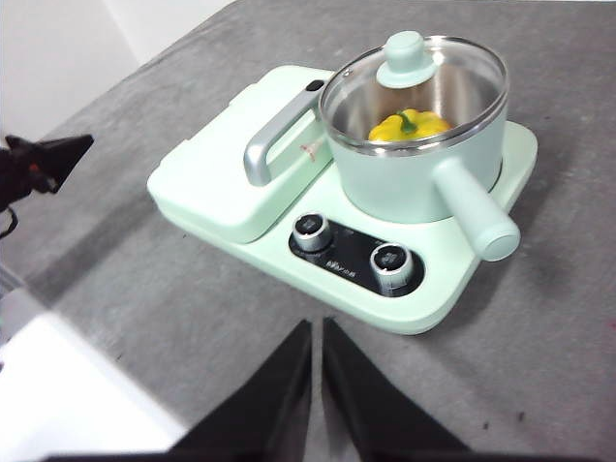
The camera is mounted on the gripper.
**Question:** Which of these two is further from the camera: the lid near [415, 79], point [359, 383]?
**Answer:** lid near [415, 79]

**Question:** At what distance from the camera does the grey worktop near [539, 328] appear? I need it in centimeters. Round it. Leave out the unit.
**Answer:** 35

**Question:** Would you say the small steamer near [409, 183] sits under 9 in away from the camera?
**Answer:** no

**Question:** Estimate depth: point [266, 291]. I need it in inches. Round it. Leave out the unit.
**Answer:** 18

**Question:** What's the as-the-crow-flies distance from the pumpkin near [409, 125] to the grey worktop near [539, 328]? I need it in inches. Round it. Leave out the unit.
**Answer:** 8

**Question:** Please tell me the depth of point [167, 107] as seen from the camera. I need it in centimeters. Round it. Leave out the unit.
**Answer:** 78

